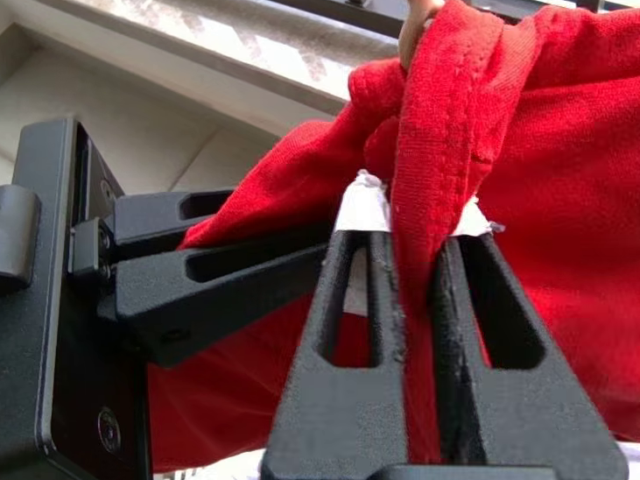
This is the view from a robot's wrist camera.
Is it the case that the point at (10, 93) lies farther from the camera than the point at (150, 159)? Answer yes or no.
yes
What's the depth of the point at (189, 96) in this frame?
about 104 centimeters
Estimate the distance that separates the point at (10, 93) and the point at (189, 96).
about 53 centimeters
